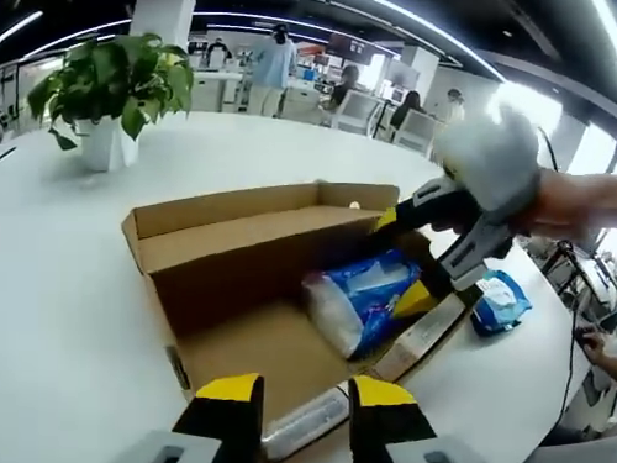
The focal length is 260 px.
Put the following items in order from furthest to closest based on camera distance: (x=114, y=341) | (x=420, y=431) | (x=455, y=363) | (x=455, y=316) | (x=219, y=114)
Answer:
1. (x=219, y=114)
2. (x=455, y=363)
3. (x=455, y=316)
4. (x=114, y=341)
5. (x=420, y=431)

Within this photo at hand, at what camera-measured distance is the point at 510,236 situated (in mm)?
164

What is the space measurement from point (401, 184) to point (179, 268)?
659 mm

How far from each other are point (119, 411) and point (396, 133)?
2971mm

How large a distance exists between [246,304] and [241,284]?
1.32 inches

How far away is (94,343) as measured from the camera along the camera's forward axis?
17.2 centimetres

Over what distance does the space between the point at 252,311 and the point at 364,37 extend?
21.574 feet

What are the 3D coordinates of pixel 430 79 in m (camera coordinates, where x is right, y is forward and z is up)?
(2.554, 4.417, 3.304)

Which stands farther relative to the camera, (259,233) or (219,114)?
(219,114)

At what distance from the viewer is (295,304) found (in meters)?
0.277

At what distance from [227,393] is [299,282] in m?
0.204

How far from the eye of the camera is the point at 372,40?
15.555 feet

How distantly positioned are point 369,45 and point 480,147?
3.330 meters

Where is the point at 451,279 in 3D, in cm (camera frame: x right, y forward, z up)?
(11.7, 18.8, -3.7)

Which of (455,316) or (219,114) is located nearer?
(455,316)

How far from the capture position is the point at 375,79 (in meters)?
3.564

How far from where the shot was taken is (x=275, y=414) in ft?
0.571

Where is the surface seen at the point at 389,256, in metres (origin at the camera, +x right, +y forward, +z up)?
(0.097, 0.299, -0.028)

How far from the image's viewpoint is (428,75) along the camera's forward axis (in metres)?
4.373

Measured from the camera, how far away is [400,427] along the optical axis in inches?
2.45

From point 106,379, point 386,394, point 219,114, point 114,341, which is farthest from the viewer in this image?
point 219,114

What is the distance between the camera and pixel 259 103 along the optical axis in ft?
8.162

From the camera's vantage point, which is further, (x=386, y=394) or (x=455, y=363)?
(x=455, y=363)
